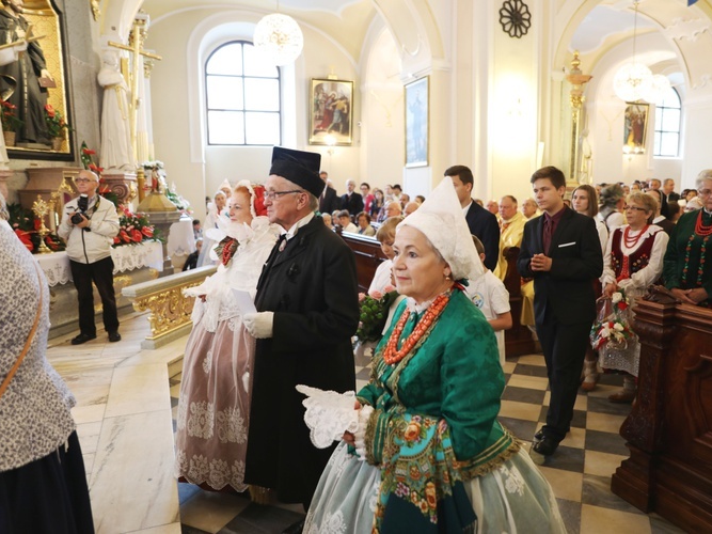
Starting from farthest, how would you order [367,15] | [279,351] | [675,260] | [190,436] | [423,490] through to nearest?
[367,15] → [675,260] → [190,436] → [279,351] → [423,490]

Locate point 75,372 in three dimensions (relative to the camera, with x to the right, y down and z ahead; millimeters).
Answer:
(-2283, 856, 4438)

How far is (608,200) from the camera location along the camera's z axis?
543 centimetres

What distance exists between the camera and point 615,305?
4150mm

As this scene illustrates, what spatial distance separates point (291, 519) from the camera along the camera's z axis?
2740 millimetres

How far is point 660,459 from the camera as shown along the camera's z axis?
110 inches

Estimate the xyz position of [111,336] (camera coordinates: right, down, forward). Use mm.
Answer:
(-2374, 680, 5295)

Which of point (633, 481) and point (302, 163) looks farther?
point (633, 481)

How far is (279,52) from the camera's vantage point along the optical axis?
11.1 metres

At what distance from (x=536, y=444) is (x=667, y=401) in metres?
0.87

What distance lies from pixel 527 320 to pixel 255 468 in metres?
3.74

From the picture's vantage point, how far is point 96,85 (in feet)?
24.9

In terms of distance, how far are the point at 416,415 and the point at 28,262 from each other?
1.22 meters

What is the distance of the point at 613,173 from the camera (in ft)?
64.5

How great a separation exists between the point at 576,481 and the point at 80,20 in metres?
7.83

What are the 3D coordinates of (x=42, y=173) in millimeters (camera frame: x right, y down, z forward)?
(-3624, -1079, 6309)

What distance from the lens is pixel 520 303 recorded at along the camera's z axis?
220 inches

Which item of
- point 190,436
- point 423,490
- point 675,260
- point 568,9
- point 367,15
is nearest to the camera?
point 423,490

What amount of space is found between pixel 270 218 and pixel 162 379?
2.31m

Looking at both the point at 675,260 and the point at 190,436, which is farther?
the point at 675,260

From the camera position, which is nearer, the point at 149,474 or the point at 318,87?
the point at 149,474

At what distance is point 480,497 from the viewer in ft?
5.07

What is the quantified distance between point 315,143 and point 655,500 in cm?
1462
